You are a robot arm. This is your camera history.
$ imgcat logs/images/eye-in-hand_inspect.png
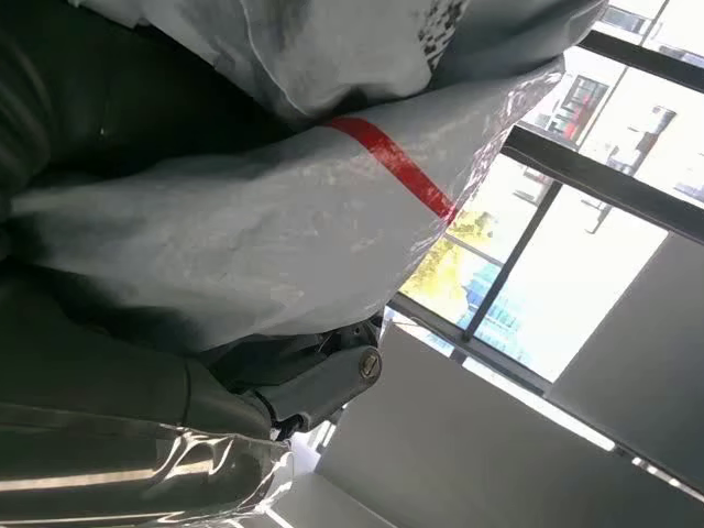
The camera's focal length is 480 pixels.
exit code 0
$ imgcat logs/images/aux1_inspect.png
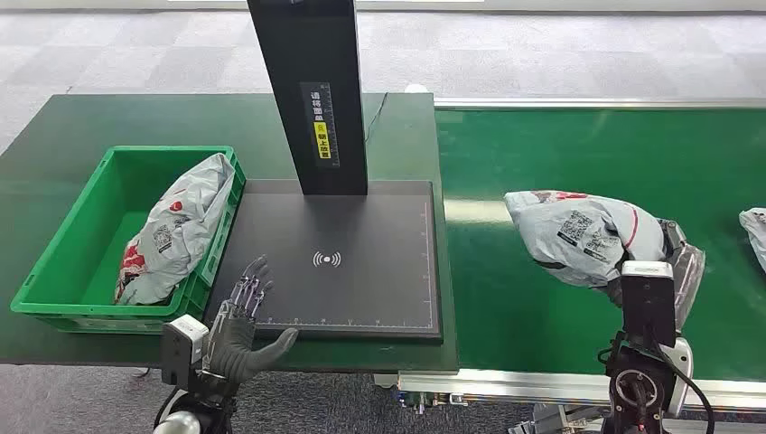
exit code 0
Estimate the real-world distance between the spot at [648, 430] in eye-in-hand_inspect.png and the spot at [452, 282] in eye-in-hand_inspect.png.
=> It's about 1.09 m.
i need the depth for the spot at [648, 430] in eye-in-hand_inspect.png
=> 2.13 m or so.
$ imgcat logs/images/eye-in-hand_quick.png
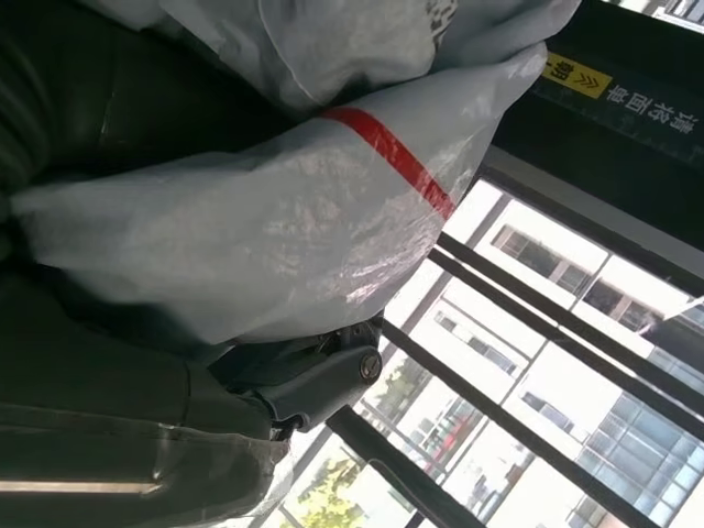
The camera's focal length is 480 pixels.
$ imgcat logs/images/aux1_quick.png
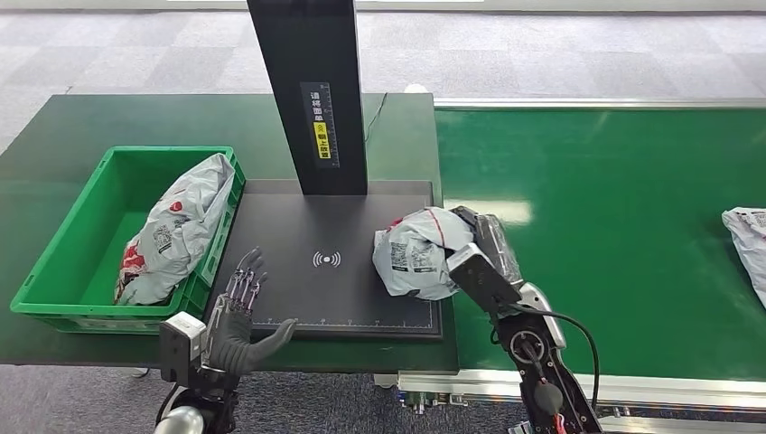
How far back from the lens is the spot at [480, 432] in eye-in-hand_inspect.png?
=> Estimated at 2.12 m.
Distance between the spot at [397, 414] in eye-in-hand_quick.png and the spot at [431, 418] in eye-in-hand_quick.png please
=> Looks like 0.16 m.
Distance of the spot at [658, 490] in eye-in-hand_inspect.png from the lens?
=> It's about 1.97 m away.
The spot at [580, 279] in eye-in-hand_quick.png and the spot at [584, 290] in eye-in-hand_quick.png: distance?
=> Estimated: 0.06 m.
